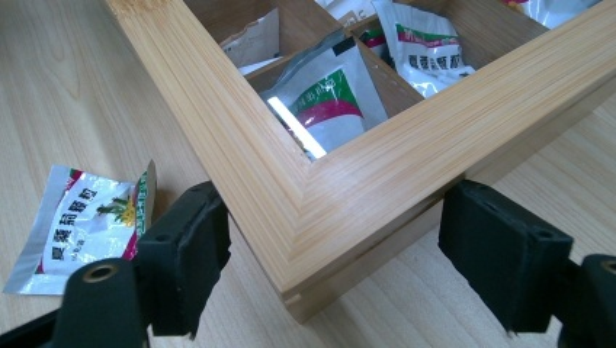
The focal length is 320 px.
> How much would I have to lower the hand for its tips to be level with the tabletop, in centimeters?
The fingertips are 6.5cm off the tabletop.
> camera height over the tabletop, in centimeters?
The lens's height over the tabletop is 16.7cm.
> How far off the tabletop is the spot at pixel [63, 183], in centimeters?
Measured up from the tabletop, the spot at pixel [63, 183] is at 1.6cm.
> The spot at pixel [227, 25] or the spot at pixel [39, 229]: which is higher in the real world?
The one that's higher is the spot at pixel [227, 25].
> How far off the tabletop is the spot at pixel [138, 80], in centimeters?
The spot at pixel [138, 80] is 0.0cm above the tabletop.
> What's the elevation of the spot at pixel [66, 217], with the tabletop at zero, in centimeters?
Measured up from the tabletop, the spot at pixel [66, 217] is at 1.6cm.
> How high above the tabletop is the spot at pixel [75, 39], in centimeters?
Measured up from the tabletop, the spot at pixel [75, 39] is at 0.0cm.
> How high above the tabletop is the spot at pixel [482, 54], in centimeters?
Relative to the tabletop, the height of the spot at pixel [482, 54] is 5.3cm.
